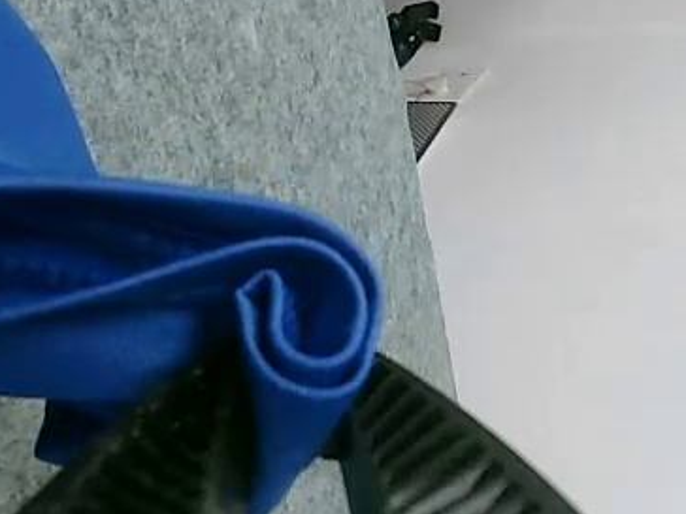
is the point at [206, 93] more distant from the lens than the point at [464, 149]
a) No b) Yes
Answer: a
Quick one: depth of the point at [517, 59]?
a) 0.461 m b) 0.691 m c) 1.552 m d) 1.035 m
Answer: c
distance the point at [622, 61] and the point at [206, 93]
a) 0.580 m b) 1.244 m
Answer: b
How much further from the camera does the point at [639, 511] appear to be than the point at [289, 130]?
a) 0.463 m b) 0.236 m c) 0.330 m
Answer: c
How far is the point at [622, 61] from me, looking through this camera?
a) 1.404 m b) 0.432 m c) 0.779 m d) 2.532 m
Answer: a
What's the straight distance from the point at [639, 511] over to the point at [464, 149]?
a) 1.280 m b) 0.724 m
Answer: b
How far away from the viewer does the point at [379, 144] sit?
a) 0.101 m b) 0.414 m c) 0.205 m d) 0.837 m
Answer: b
